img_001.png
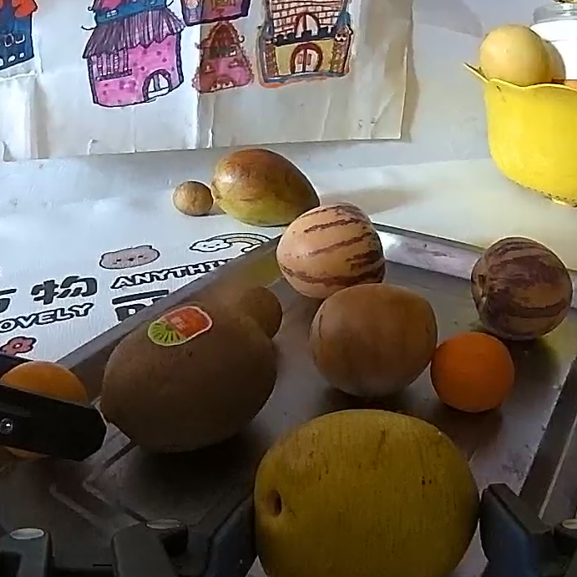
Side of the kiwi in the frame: left.
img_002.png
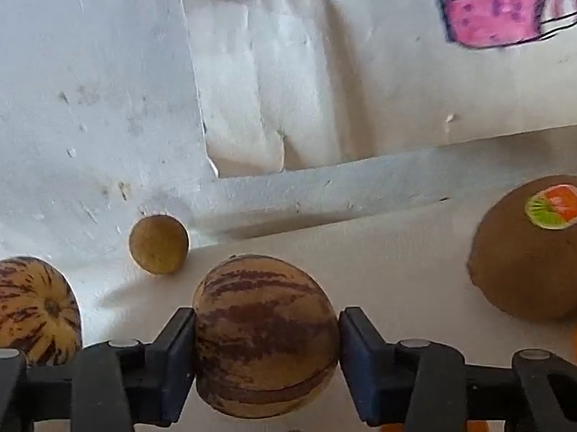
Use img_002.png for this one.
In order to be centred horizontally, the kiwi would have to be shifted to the left.
